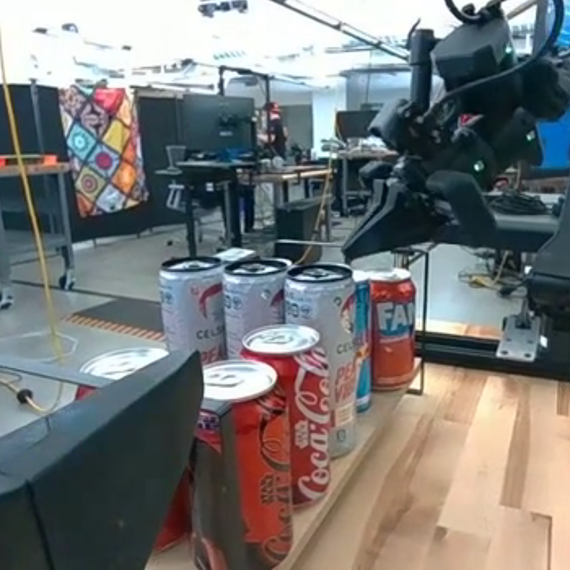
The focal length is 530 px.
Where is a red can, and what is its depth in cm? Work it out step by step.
Location: (284, 347)
Edges: (274, 327), (328, 485)
Span in the image = sqrt((328 - 274)^2 + (485 - 327)^2) = 167 px
Real span ≈ 12.4 cm
Depth = focal length * real span / span in the image = 530 * 12.4 / 167 = 39.4 cm
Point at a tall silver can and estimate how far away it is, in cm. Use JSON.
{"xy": [320, 284], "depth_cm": 40.5}
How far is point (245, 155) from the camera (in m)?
4.432
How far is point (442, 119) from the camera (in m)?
0.441
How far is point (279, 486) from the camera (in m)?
0.309
